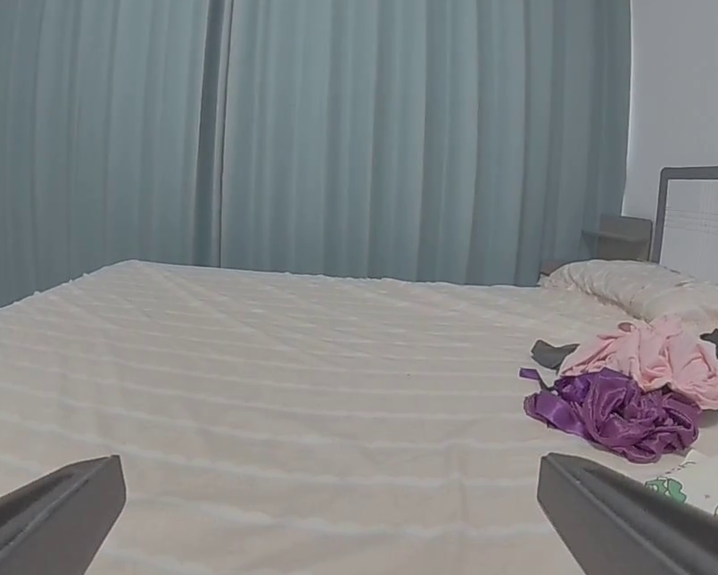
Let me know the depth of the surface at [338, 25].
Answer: About 1.64 meters.
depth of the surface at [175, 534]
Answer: About 0.37 meters.
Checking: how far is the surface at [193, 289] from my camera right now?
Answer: About 1.24 meters.
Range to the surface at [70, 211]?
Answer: About 1.76 meters.
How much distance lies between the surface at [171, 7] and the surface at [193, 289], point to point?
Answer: About 1.25 meters.
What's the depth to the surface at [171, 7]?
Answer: About 1.60 meters.
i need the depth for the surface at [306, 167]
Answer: About 1.76 meters.
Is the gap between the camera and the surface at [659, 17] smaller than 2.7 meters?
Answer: Yes.
